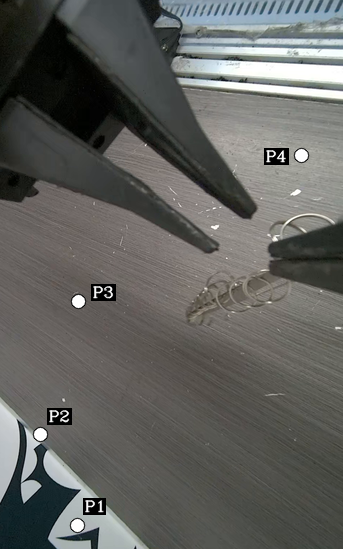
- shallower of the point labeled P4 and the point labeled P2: the point labeled P4
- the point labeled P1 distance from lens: 429 mm
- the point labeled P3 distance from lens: 456 mm
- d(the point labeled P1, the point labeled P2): 158 mm
